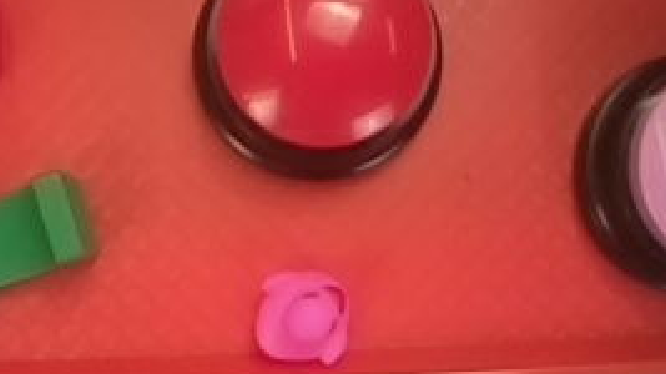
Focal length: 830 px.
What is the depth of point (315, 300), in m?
0.288
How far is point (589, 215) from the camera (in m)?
0.293
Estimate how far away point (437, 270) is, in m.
0.296
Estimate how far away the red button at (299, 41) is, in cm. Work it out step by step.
Actual span ~ 7.7 cm
Edge pixels: (208, 41), (437, 41)
Apparent span = 437 - 208 = 229 px
Distance from the camera = focal length * actual span / apparent span = 830 * 7.7 / 229 = 27.9 cm
